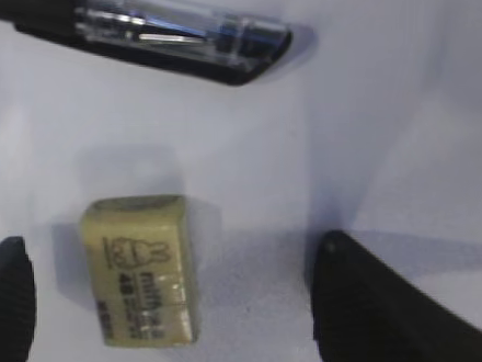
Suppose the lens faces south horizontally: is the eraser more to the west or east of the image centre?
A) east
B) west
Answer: A
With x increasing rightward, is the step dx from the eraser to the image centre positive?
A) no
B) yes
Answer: B
